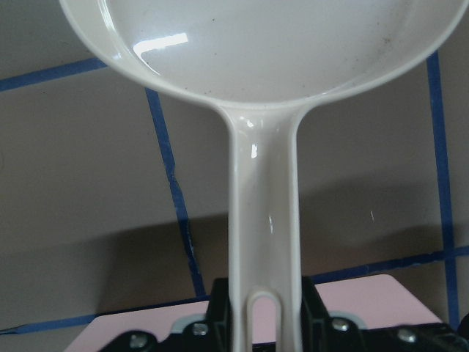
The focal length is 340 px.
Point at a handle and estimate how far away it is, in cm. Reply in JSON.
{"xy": [264, 223], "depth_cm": 14.6}
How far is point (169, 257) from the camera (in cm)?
32.3
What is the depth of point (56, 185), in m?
0.311
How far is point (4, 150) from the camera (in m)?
0.306
